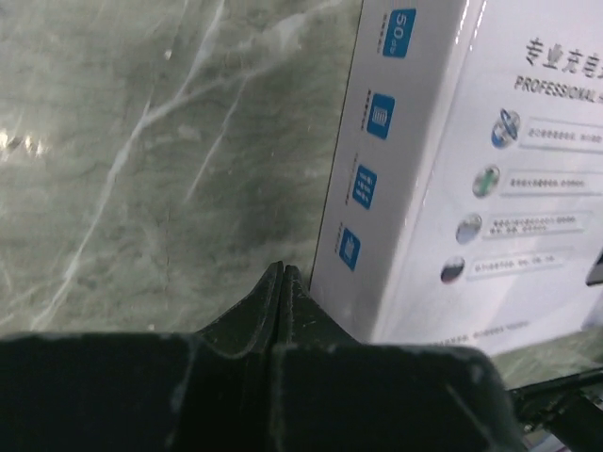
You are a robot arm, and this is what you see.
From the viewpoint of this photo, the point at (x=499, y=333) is 20.1 centimeters away.
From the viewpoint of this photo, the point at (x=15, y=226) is 13.9 centimeters away.
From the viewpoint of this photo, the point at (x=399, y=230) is 13.8 centimeters away.
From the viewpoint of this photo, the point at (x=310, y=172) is 17.9 centimeters away.
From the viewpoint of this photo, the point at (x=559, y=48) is 12.5 centimeters away.
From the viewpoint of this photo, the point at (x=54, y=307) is 15.9 centimeters away.
